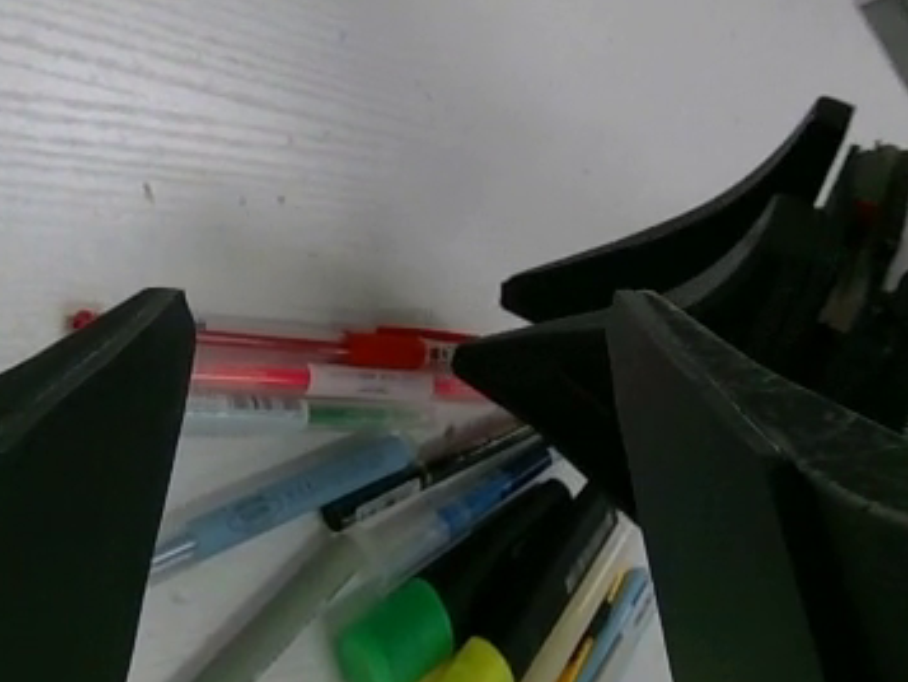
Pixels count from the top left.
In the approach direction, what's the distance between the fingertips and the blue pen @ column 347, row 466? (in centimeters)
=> The remaining forward travel before the fingers are even with the blue pen @ column 347, row 466 is 4.5 centimeters.
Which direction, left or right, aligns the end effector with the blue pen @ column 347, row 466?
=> The side of the gripper that the blue pen @ column 347, row 466 is on is the left.
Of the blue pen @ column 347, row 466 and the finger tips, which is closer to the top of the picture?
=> The finger tips are closer to the top edge than the blue pen @ column 347, row 466.
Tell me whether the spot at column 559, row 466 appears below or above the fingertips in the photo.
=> In the photo, the spot at column 559, row 466 is below the fingertips.
